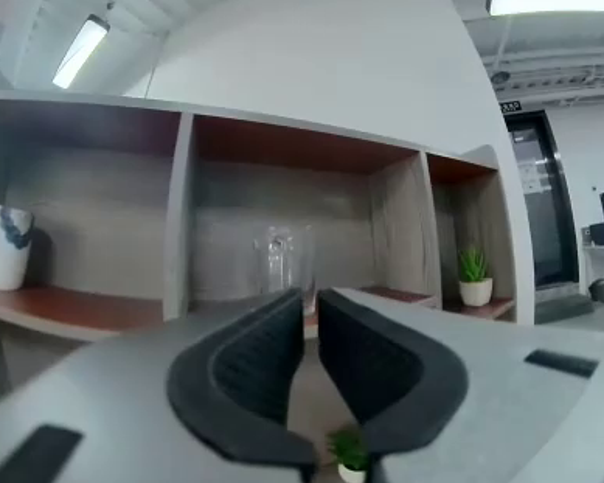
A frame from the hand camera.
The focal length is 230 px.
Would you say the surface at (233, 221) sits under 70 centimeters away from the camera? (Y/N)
Y
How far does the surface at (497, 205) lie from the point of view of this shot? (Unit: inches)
16
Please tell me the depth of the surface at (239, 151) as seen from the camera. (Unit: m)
0.29
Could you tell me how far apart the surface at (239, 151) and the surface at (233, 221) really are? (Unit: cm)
10
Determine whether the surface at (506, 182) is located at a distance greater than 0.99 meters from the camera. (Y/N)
N
